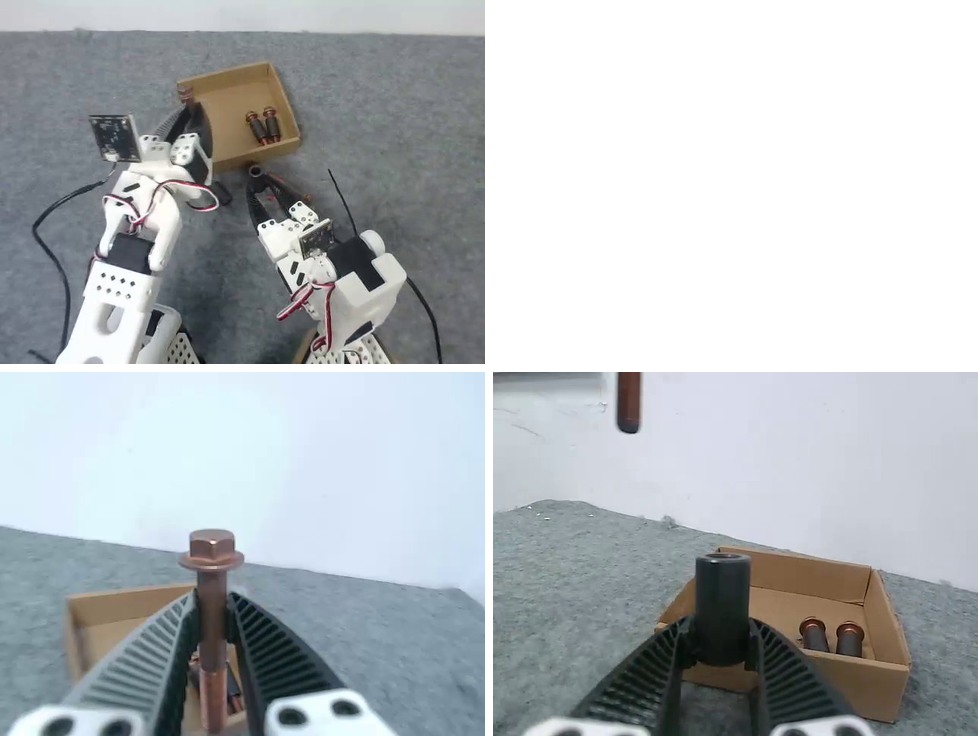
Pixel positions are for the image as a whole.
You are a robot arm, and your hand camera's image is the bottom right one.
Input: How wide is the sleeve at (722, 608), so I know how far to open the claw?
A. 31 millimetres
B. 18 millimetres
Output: B. 18 millimetres
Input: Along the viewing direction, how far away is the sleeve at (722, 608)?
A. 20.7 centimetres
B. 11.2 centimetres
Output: B. 11.2 centimetres
